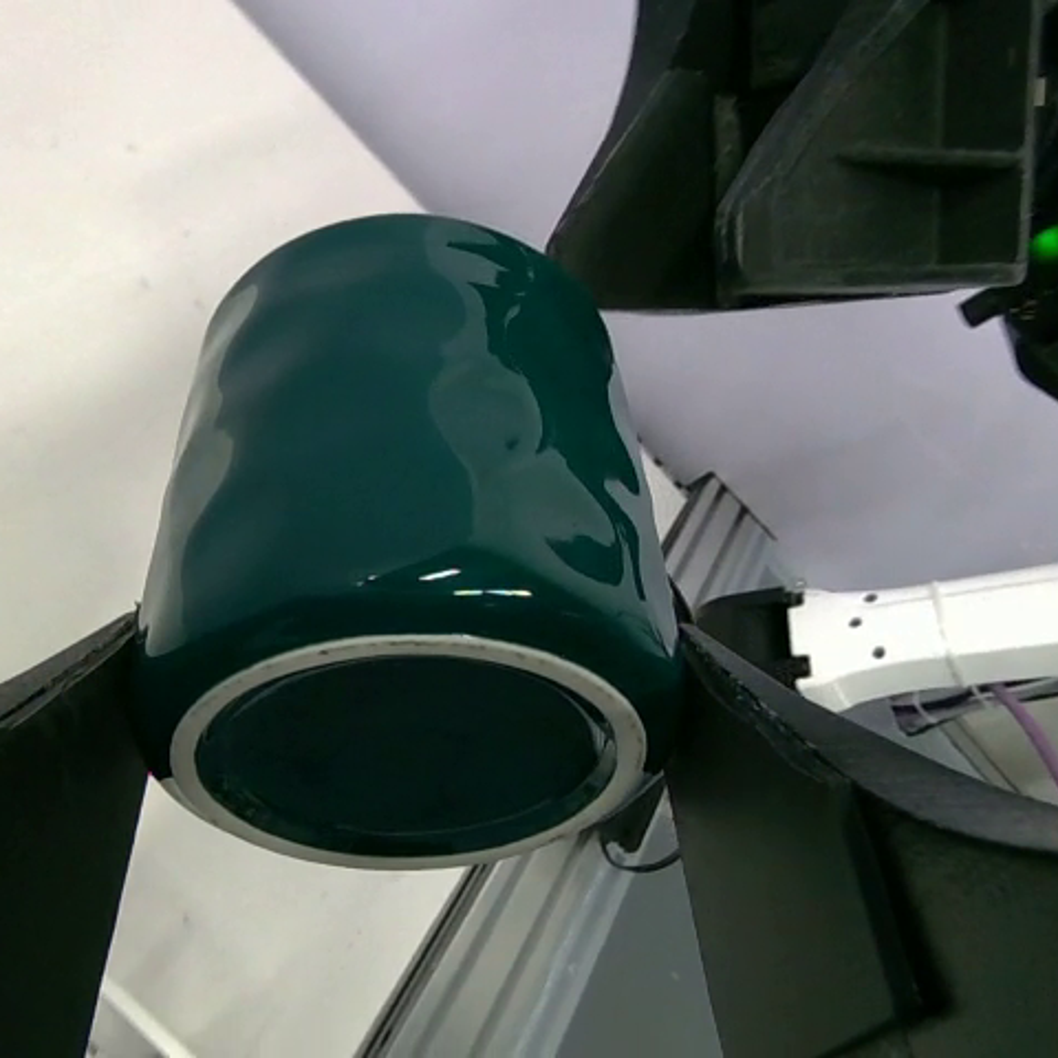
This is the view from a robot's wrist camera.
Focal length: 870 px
### Looking at the dark teal mug, how wide is it, in cm? Number only.
7.2

### How long is it, the dark teal mug, in cm? Number only.
10.9

### what depth is the dark teal mug at
(Unit: cm) Number only.
12.4

